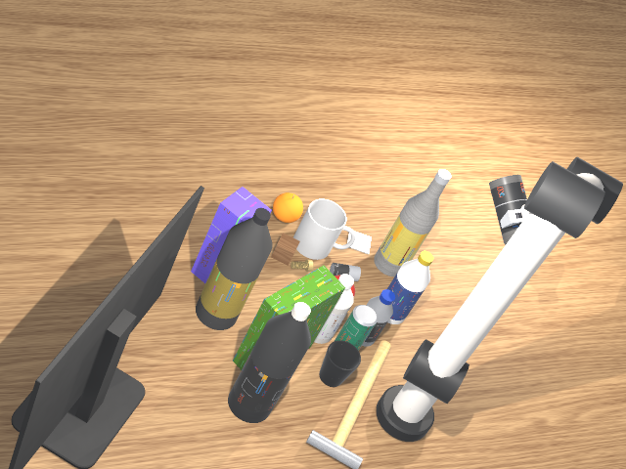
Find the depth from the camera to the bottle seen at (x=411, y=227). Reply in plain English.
From the viewpoint of this photo, the bottle seen at (x=411, y=227) is 251 centimeters away.

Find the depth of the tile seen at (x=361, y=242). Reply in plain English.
From the viewpoint of this photo, the tile seen at (x=361, y=242) is 266 centimeters away.

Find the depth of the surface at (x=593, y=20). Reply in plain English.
From the viewpoint of this photo, the surface at (x=593, y=20) is 364 centimeters away.

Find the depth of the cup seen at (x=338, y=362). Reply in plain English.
From the viewpoint of this photo, the cup seen at (x=338, y=362) is 239 centimeters away.

